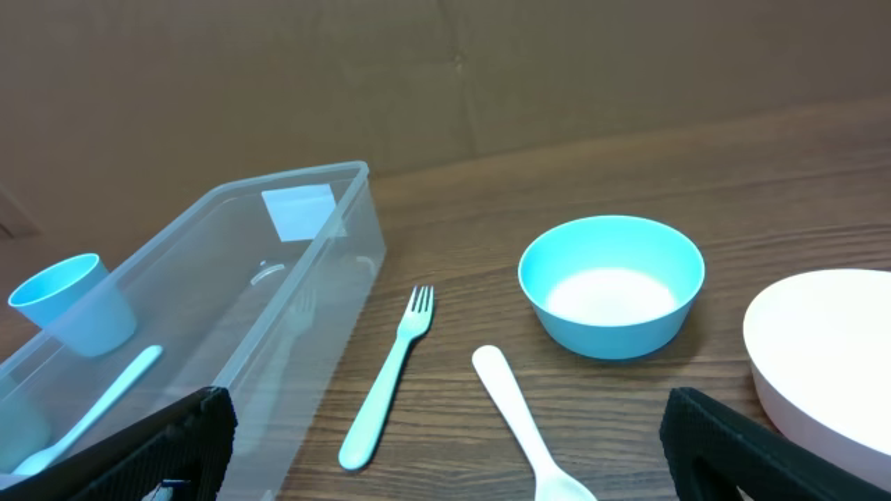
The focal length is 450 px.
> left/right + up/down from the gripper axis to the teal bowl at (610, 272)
right: 13.4 cm, then down: 9.6 cm
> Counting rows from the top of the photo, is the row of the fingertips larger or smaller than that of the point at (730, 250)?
larger
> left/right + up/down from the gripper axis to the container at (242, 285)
left: 21.4 cm, then down: 16.5 cm
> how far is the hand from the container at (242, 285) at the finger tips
44.1 cm
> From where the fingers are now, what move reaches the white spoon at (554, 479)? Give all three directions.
right: 5.9 cm, then down: 13.7 cm, then forward: 9.3 cm
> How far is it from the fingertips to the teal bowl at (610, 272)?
30.0 cm
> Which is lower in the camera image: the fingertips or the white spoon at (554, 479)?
the white spoon at (554, 479)
